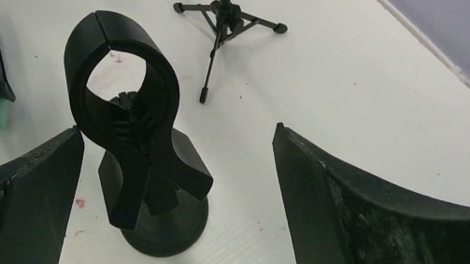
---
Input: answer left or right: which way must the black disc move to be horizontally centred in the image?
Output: Right.
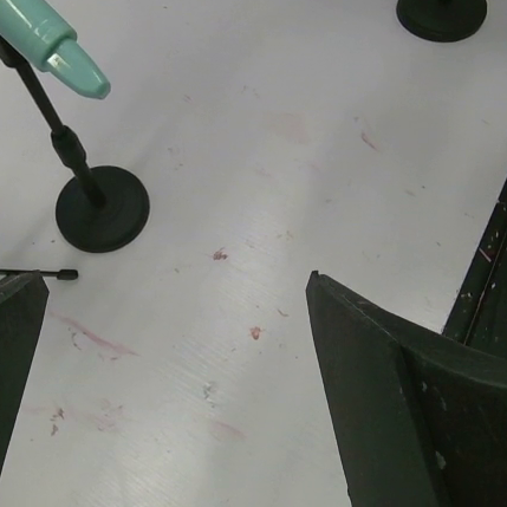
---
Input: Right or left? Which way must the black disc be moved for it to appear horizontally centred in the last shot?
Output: Right.
